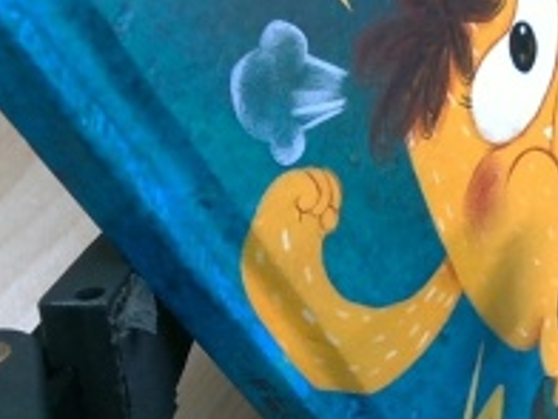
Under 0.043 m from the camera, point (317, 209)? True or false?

False.

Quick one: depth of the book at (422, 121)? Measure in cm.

9 cm.

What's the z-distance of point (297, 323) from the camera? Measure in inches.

3 in.

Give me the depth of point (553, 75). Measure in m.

0.10 m.

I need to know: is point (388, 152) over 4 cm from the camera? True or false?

True.

